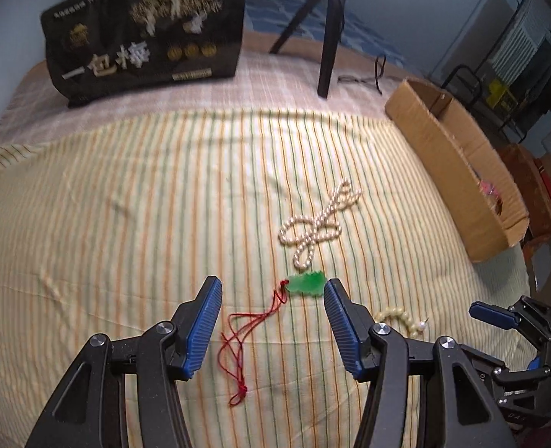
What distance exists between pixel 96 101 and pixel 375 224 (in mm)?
340

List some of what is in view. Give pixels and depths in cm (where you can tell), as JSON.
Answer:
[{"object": "black printed bag", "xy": [143, 43], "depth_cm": 16.8}, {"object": "green pendant", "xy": [306, 284], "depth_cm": 16.3}, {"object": "pearl necklace", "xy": [317, 226]}, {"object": "red cord", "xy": [241, 390]}, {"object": "tripod", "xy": [327, 39], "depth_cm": 23.0}]

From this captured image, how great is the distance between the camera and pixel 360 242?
187mm

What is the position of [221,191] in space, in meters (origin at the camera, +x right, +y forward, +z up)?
(-0.042, 0.180, 0.026)

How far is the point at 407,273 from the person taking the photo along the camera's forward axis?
0.611 ft

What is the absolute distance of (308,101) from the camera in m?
0.259

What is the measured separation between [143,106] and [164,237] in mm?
159

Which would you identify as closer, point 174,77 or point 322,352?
point 322,352

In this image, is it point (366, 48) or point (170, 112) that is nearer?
point (170, 112)

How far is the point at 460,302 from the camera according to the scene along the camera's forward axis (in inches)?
7.36

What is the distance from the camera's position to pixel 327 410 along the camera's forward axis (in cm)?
12.7

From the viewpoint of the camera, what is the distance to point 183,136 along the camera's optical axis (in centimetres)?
19.3

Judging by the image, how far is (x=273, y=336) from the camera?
0.144m

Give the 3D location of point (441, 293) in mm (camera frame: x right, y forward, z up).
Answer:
(166, 186, -69)

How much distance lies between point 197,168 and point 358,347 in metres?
0.172

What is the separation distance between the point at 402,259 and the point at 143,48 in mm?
341

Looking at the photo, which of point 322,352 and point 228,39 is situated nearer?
point 322,352

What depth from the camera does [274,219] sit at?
181 millimetres
